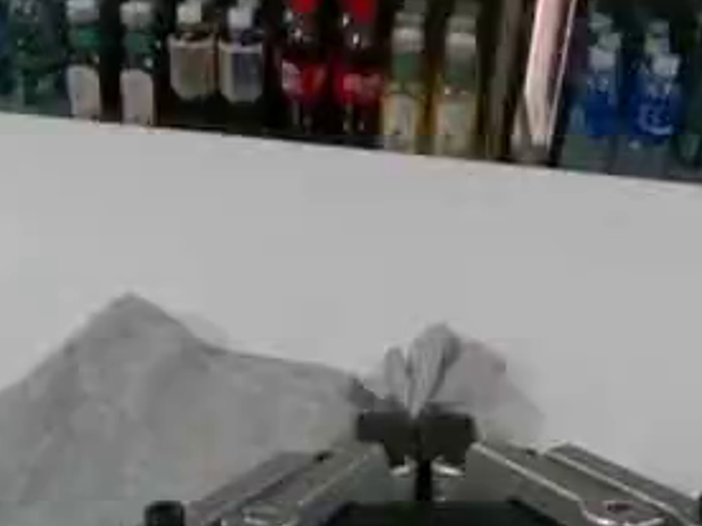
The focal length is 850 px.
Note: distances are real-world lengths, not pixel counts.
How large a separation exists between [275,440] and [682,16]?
3.731ft

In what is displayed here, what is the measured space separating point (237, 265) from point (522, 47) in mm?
815

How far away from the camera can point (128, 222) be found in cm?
30.2

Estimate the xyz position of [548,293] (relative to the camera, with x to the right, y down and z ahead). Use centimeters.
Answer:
(6.6, 1.0, 28.0)

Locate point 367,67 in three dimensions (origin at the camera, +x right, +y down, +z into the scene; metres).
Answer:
(0.023, -0.259, 1.110)

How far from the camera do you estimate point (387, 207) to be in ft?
1.050

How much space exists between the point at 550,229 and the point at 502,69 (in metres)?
0.756

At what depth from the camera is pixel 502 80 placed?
1036 mm

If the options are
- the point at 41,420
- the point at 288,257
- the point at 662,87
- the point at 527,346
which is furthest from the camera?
the point at 662,87

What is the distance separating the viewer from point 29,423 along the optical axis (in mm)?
225

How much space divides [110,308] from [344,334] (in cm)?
7.2

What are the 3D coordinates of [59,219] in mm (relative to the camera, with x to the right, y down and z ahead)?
(-102, -15, 302)

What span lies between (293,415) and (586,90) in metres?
0.944

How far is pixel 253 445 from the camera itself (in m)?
0.219

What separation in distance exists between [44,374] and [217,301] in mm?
56

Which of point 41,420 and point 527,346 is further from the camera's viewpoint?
point 527,346

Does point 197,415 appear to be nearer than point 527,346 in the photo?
Yes

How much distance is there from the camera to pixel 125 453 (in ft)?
0.710

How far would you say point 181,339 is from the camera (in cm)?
25.1

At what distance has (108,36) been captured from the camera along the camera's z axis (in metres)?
1.151

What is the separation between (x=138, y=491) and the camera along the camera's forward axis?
207 millimetres

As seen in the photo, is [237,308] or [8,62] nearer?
[237,308]

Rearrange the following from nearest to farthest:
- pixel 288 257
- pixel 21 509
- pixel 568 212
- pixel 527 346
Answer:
1. pixel 21 509
2. pixel 527 346
3. pixel 288 257
4. pixel 568 212
